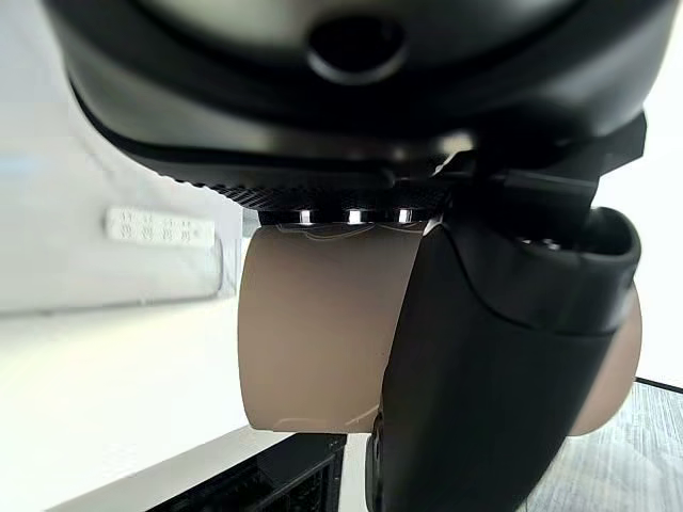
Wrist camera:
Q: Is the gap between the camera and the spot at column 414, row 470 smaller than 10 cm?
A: Yes
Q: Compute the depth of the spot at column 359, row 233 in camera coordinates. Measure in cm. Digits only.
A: 9
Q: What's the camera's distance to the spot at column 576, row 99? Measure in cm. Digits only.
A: 5
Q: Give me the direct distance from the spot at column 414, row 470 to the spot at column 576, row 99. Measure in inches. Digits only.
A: 3
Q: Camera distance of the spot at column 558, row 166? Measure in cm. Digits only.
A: 6
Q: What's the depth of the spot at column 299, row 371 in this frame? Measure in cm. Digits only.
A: 9
